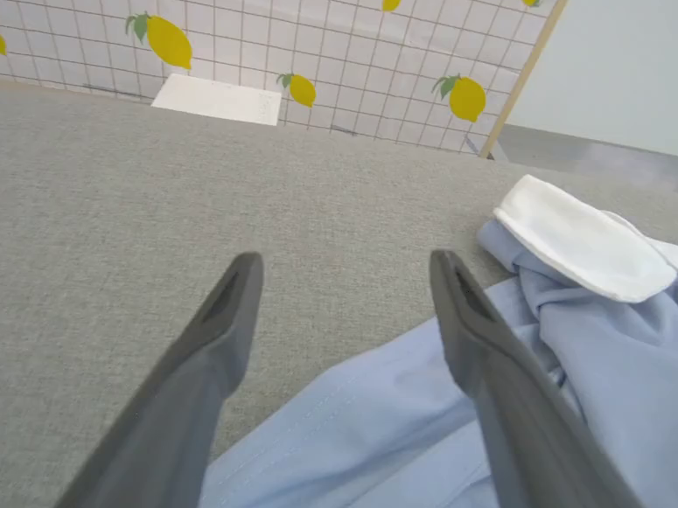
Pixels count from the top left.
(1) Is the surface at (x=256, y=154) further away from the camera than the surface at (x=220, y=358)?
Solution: Yes.
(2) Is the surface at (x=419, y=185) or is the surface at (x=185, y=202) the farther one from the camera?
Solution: The surface at (x=419, y=185).
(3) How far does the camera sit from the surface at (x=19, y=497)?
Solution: 15.5 centimeters.
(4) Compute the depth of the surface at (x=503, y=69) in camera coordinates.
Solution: 81.2 centimeters.
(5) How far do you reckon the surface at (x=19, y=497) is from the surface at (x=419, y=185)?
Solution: 30.2 centimeters.
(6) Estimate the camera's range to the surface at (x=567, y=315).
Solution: 22.0 centimeters.
